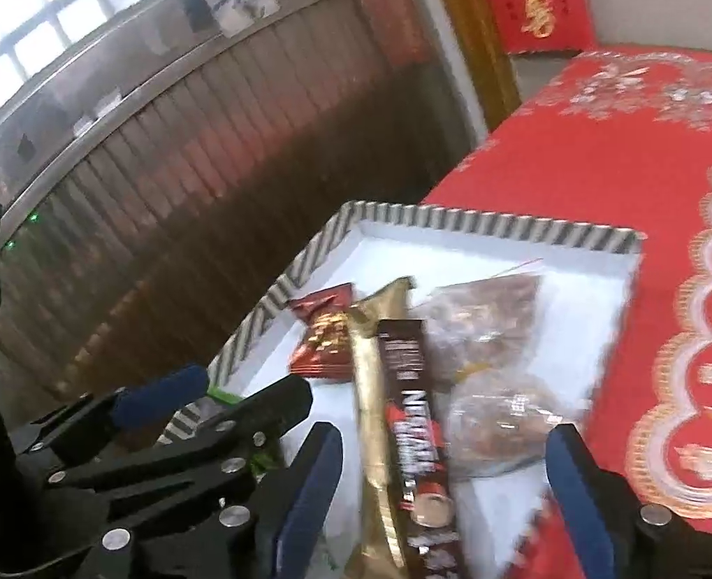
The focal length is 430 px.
Comparing the spot at x=671, y=324 and the spot at x=569, y=298, the more distant object is the spot at x=569, y=298.
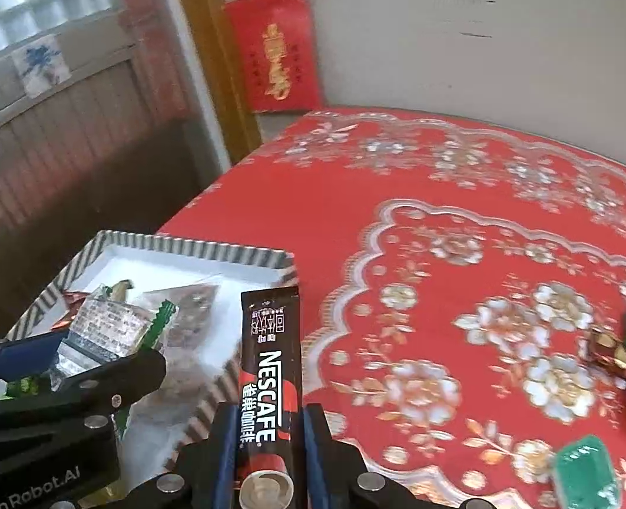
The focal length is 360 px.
Comparing the spot at x=415, y=452 and the spot at x=189, y=340, the more distant object is the spot at x=189, y=340.
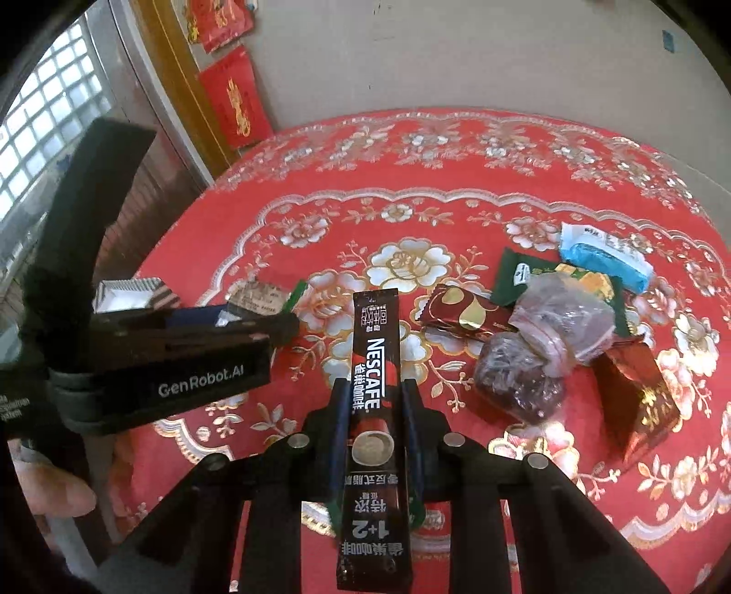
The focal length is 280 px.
Comparing the spot at x=590, y=330 and the spot at x=606, y=240, the more distant object is the spot at x=606, y=240.
